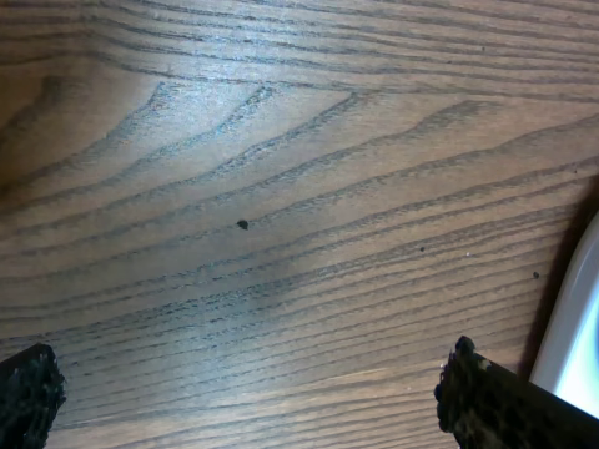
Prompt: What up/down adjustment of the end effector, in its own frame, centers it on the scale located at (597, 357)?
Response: Down: 7.1 cm

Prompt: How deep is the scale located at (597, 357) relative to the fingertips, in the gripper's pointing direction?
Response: 7.6 cm

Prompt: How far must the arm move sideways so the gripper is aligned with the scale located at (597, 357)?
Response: Right: 16.5 cm

